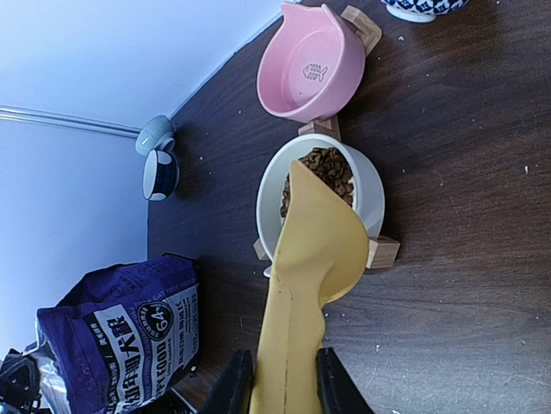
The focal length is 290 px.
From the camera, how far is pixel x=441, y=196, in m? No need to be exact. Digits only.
0.21
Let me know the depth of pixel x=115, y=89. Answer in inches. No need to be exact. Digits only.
24
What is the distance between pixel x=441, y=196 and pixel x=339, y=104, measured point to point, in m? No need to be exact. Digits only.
0.13
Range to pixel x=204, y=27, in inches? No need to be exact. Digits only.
18
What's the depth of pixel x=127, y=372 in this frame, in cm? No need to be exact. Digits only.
29
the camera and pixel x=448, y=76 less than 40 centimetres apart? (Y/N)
Y.
